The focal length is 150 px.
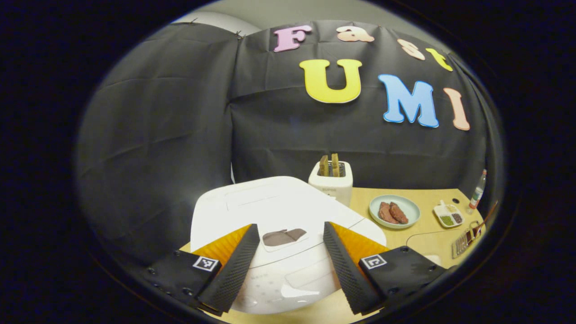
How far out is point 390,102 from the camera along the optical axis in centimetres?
53.9

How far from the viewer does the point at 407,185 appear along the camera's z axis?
0.593 metres

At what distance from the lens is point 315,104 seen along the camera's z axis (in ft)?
2.297

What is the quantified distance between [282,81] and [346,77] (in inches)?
14.82

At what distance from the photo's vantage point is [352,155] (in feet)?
2.295

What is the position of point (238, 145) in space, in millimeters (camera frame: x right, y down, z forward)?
(-346, -131, 956)

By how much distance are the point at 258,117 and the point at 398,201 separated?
35.76 inches

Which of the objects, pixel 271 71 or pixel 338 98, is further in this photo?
pixel 271 71

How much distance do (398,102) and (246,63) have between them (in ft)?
3.397

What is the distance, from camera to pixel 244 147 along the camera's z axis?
93.9 centimetres

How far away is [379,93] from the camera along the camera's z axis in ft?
1.820

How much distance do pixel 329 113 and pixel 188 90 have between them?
835 mm

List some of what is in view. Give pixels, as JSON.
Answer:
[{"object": "white rice cooker", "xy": [278, 202]}]

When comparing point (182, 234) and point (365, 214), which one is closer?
point (365, 214)

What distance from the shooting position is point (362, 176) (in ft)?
2.304

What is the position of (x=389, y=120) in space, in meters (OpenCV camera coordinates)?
(0.516, -0.241, 0.571)

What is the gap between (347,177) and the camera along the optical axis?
426mm
